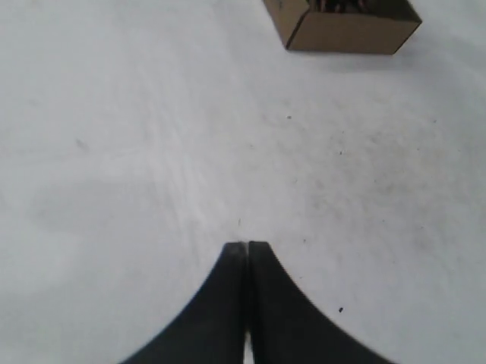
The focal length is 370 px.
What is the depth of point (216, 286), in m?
0.088
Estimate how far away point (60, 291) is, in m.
0.207
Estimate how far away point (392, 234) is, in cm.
30.3
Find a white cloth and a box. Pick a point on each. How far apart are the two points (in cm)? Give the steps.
White cloth: at (137, 152), depth ≈ 26.9 cm
Box: at (342, 32), depth ≈ 39.5 cm
Offset in the image plane ≈ 22.1 cm
Depth offset = 39.5 − 26.9 = 12.6 cm
Total distance = √(offset in the image plane² + depth offset²) = √(22.1² + 12.6²) = 25.4 cm
